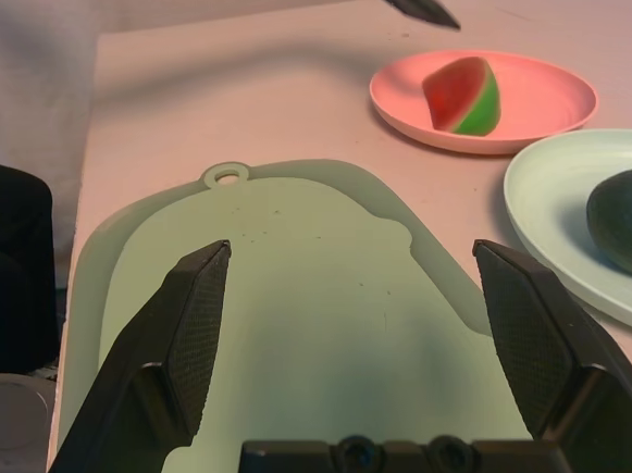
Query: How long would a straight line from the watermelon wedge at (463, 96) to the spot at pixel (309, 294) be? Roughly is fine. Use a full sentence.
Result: Taking depth into account, the watermelon wedge at (463, 96) and the spot at pixel (309, 294) are 24 centimeters apart.
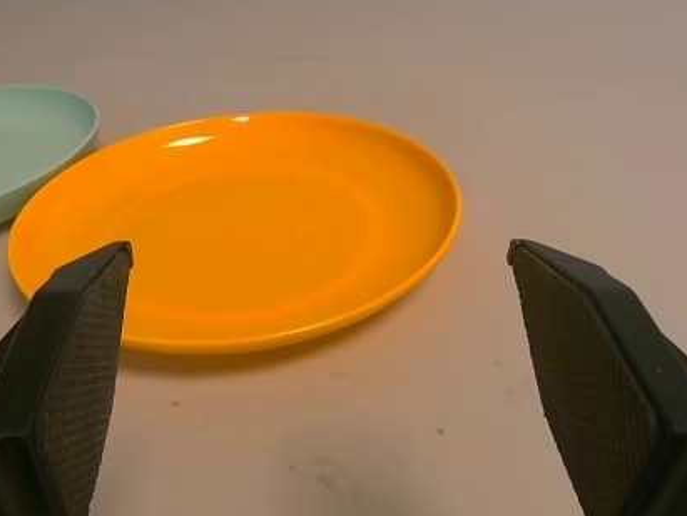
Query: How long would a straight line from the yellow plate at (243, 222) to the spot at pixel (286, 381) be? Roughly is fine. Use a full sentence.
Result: Taking depth into account, the yellow plate at (243, 222) and the spot at pixel (286, 381) are 10 centimeters apart.
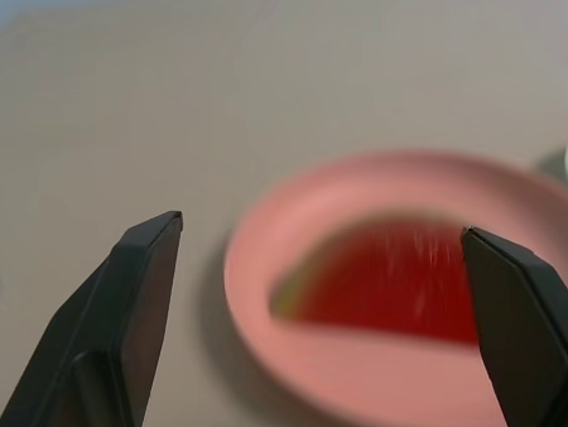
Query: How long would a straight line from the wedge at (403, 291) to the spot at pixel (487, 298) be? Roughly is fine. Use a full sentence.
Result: Taking depth into account, the wedge at (403, 291) and the spot at pixel (487, 298) are 13 centimeters apart.
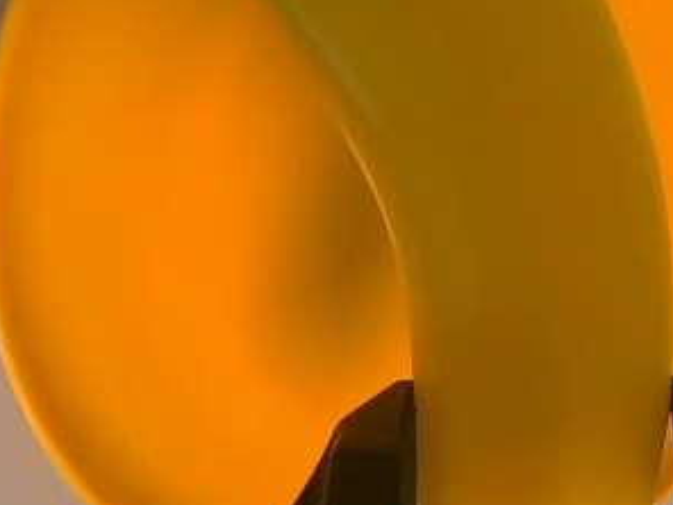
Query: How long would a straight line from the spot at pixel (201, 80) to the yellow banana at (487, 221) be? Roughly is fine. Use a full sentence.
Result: Taking depth into account, the spot at pixel (201, 80) and the yellow banana at (487, 221) are 7 centimeters apart.
